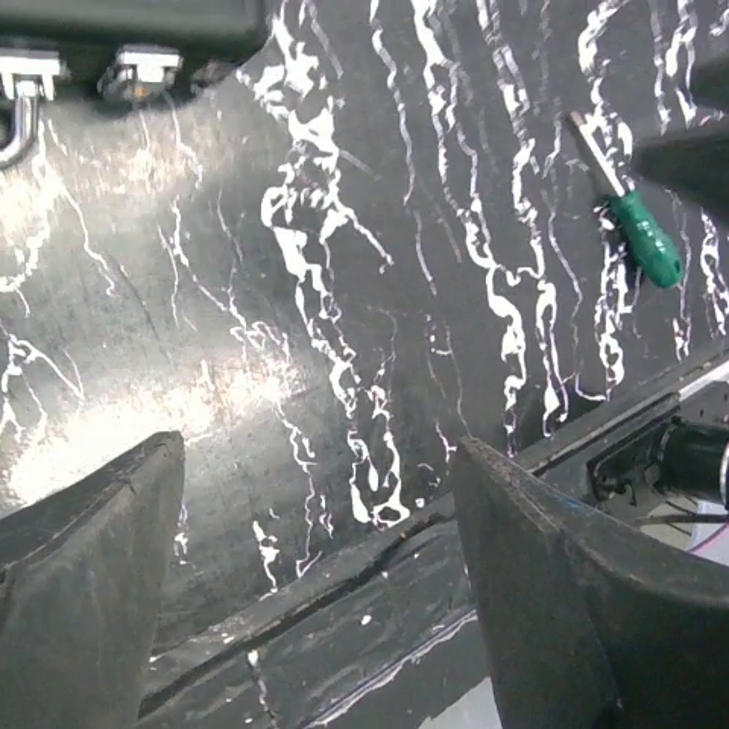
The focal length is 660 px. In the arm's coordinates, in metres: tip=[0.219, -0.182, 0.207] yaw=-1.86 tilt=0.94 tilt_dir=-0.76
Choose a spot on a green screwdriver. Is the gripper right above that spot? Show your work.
Green screwdriver: pixel (652, 249)
Going straight down, the gripper lands at: (102, 380)
Gap right in the image: about 0.406 m
Gap up in the image: about 0.084 m
Image right, in the arm's axes = (cos(yaw), sin(yaw)) = (cos(-1.86), sin(-1.86)) = (-0.285, -0.958)
Image up, in the arm's axes = (-sin(yaw), cos(yaw)) = (0.958, -0.285)
Move = gap right * image right + gap up * image up = 0.406 * (-0.285, -0.958) + 0.084 * (0.958, -0.285) = (-0.035, -0.413) m
Goal = tip + move = (0.219, -0.182) + (-0.035, -0.413) = (0.184, -0.595) m
Distance to move = sqrt((-0.035)^2 + (-0.413)^2) = 0.414 m
Lined up (within 0.02 m)? 0.414 >= 0.02, so no
